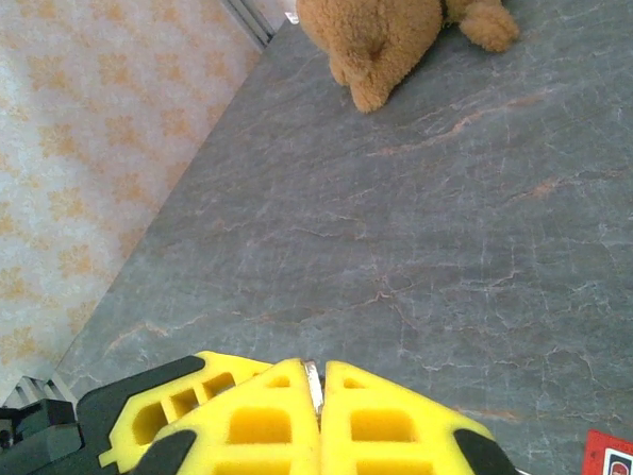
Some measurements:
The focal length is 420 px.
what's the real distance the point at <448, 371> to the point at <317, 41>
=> About 34.8 cm.
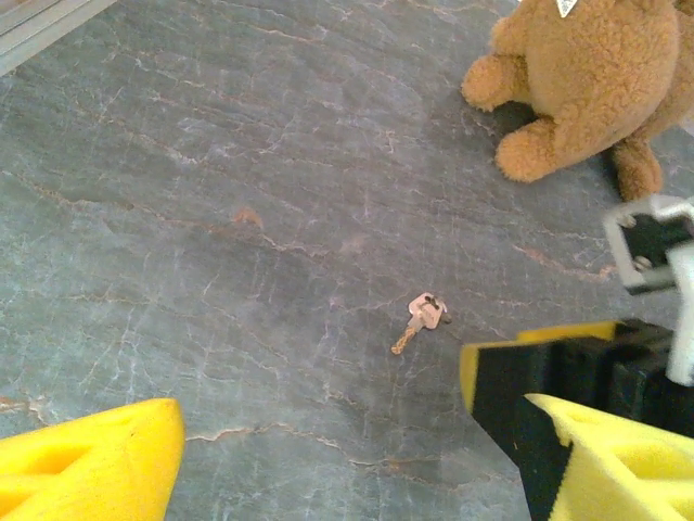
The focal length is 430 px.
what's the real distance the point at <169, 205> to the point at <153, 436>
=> About 21.1 cm.
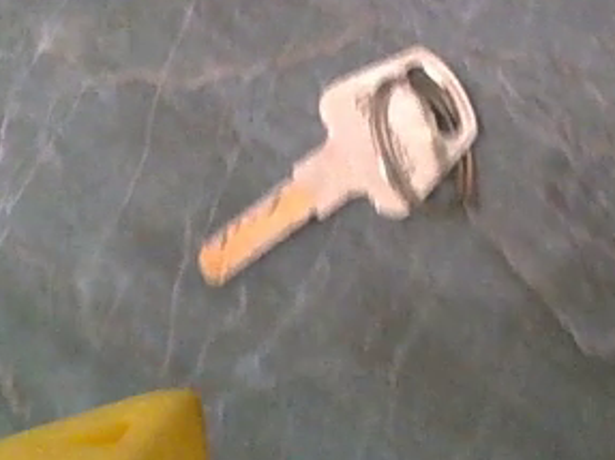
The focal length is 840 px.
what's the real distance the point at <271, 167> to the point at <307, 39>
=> About 2.2 cm.
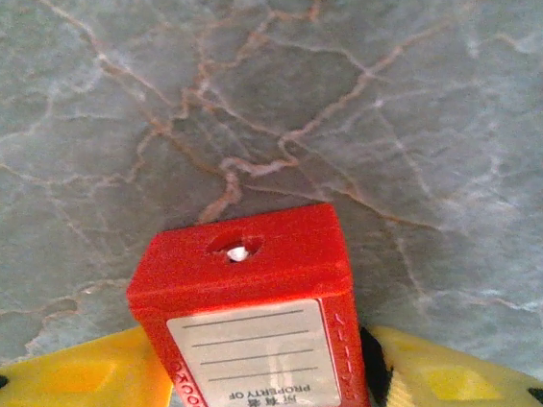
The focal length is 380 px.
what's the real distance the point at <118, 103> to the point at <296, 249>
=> About 4.1 cm.
